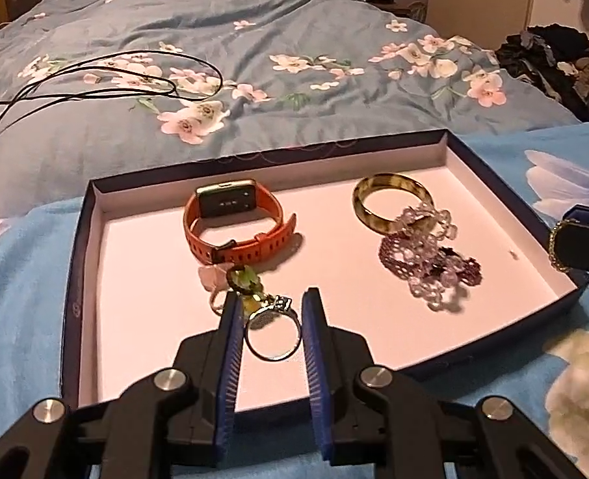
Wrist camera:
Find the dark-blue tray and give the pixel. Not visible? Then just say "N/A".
(83,248)
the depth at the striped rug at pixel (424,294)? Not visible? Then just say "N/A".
N/A
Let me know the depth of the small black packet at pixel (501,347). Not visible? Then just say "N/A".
N/A
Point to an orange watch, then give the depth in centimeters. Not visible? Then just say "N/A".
(236,225), 27.6 cm
